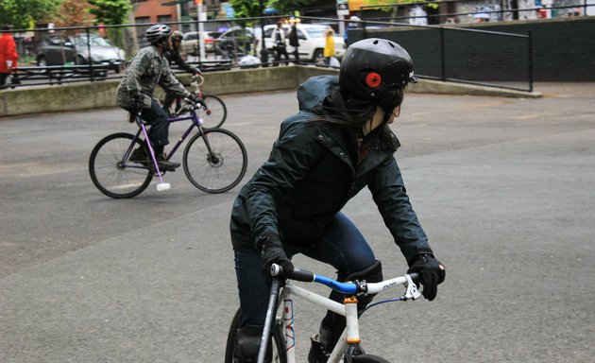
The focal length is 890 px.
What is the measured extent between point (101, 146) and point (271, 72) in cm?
1435

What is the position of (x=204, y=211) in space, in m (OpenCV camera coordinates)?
(-0.90, 0.29, 8.62)

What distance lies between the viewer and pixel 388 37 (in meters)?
24.4

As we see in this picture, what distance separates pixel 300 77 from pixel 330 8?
94.3 feet

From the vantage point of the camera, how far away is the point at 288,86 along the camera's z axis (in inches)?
940

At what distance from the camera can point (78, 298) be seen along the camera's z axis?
5.79 m

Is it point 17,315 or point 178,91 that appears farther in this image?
point 178,91

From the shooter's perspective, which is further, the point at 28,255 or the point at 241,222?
the point at 28,255

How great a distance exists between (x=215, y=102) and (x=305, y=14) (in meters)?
38.4

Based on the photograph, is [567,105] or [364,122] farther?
[567,105]

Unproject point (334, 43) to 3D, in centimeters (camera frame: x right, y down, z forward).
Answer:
(113, -418, 2697)

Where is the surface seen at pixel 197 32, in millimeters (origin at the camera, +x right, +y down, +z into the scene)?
(-2473, -3693, 22016)

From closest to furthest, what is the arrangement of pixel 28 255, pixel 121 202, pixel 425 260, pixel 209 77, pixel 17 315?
pixel 425 260 < pixel 17 315 < pixel 28 255 < pixel 121 202 < pixel 209 77

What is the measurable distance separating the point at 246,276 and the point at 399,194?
65 cm

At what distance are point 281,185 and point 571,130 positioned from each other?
11745 mm

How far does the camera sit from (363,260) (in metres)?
3.35

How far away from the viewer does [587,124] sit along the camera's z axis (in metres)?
14.7

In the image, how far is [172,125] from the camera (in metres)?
16.5

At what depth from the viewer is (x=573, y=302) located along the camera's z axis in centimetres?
530

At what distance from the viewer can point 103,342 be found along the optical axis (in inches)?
192

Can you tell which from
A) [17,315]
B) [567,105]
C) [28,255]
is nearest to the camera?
[17,315]

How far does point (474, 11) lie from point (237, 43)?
22.9 feet

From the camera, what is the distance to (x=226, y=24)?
925 inches
